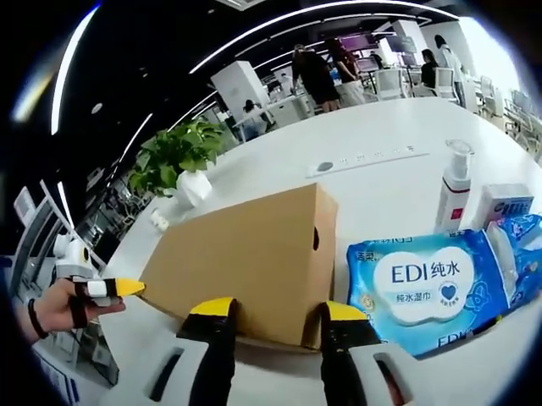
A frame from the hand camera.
Q: Not the pixel distance, the real one: how far is point column 205, row 232 from point column 215, row 127?
[1] 26.4 centimetres [2] 50.9 centimetres [3] 97.9 centimetres [4] 13.7 centimetres
A: 2
Q: Less than 9 centimetres from the camera: is that where point column 205, row 232 is?
[1] Yes [2] No
A: 2
Q: For this photo, is point column 346, row 274 or point column 314, row 268 closer to the camera?
[1] point column 346, row 274 [2] point column 314, row 268
A: 2
Q: Would you say point column 308, row 334 sits under 20 centimetres away from the camera?
[1] No [2] Yes
A: 2
Q: point column 215, row 127 vs point column 409, row 304, which is further away
[1] point column 409, row 304 [2] point column 215, row 127
A: 2
Q: Can you estimate how far point column 314, row 268 is from point column 409, row 304?
[1] 19.5 centimetres [2] 4.6 centimetres [3] 9.5 centimetres [4] 40.0 centimetres
A: 3
Q: distance from camera to point column 179, row 306?
[1] 5.4 centimetres [2] 13.8 centimetres [3] 22.2 centimetres [4] 8.6 centimetres
A: 2
